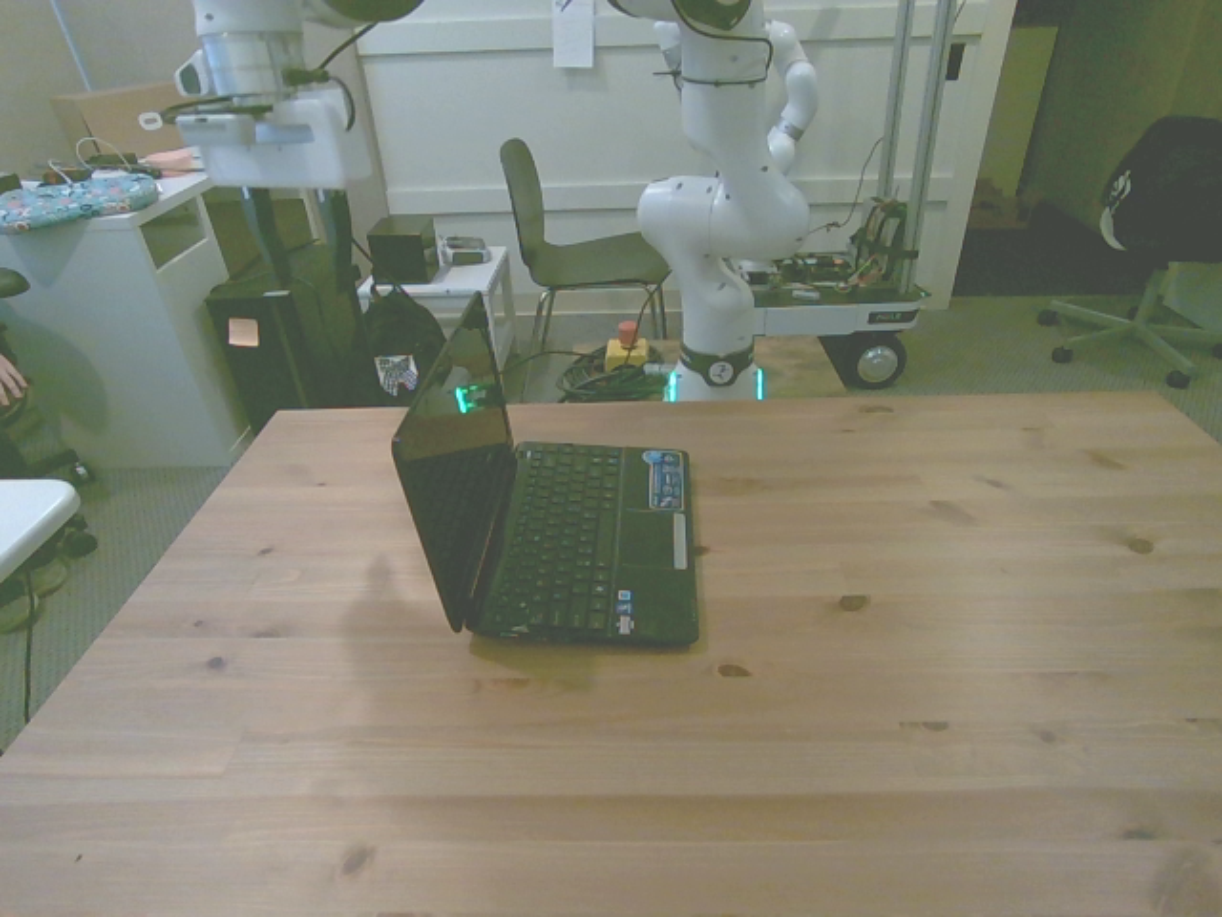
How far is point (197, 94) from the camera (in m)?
0.678
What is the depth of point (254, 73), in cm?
63.6
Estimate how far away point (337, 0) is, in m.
0.599
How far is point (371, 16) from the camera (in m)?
0.612
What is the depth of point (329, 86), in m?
0.637
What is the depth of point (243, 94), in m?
0.651
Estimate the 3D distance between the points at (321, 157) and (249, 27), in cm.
11.0
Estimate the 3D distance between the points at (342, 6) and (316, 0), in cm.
5.6
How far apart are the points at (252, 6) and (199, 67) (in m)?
0.078
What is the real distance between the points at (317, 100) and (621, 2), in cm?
45.1
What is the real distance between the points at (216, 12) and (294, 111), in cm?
9.0
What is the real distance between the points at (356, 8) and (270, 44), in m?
0.089
